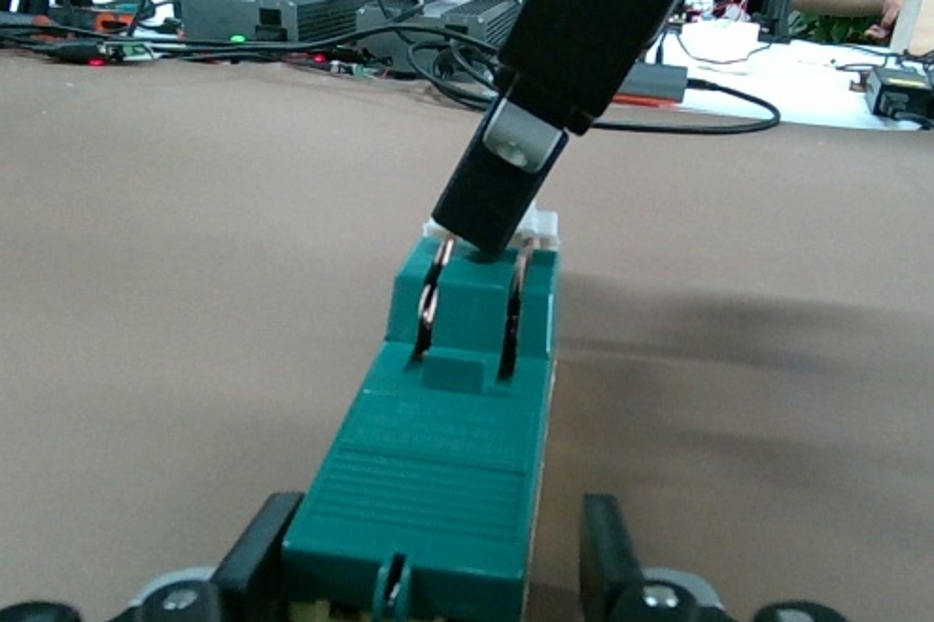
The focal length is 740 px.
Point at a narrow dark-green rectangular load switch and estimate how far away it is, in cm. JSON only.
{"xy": [409, 541], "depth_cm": 13.2}
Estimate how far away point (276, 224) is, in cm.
33.4
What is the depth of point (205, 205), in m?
0.350
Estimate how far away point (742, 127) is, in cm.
54.6
